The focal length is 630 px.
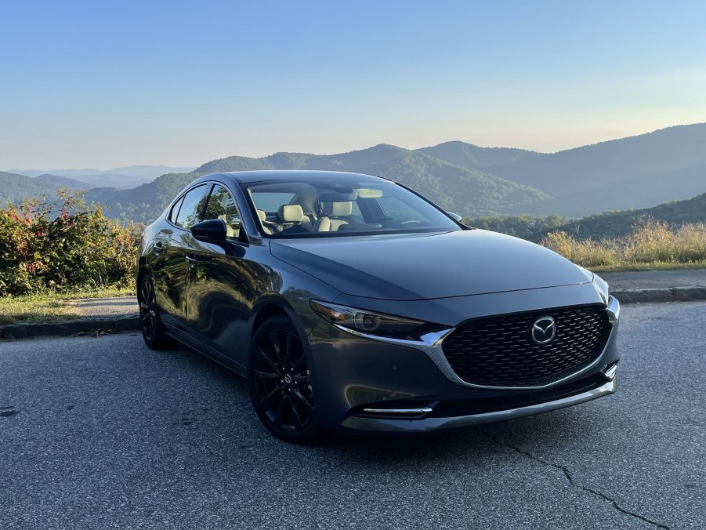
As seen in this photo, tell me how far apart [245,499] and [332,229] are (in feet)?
6.89

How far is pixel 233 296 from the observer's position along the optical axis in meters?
4.14

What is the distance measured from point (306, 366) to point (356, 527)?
992 millimetres

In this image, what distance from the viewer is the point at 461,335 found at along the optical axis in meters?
3.06

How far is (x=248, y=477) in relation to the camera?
10.4 feet

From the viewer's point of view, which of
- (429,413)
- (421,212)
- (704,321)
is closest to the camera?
(429,413)

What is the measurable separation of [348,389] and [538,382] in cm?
99

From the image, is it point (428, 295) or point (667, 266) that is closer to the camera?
point (428, 295)

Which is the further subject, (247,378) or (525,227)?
(525,227)

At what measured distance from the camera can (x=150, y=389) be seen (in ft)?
15.6

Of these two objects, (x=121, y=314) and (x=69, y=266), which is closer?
(x=121, y=314)

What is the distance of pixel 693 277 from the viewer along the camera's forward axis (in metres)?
9.74

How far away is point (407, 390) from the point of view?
3061 mm

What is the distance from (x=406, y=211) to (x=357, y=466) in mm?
2259

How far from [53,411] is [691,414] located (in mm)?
4225

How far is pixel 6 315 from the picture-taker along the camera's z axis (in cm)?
709

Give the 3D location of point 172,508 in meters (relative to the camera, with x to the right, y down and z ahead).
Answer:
(-0.81, 1.10, 2.85)

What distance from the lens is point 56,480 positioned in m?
3.18

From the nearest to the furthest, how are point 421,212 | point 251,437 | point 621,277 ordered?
1. point 251,437
2. point 421,212
3. point 621,277

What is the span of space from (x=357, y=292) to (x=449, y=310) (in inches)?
18.5

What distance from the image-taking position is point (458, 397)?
308 cm

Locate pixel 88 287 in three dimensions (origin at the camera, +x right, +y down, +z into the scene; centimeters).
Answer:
(-450, 38, 1070)

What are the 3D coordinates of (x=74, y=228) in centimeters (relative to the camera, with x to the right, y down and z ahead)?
(-483, -63, 1091)
